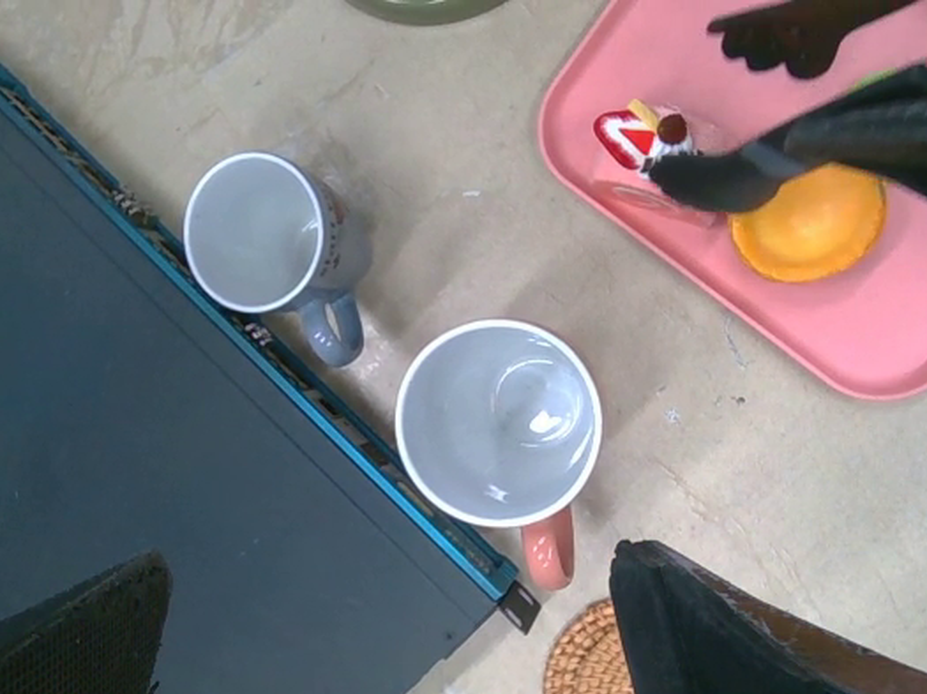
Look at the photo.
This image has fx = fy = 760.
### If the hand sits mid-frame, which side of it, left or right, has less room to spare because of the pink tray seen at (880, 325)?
Right.

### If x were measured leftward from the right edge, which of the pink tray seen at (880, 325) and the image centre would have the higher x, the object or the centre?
The centre.

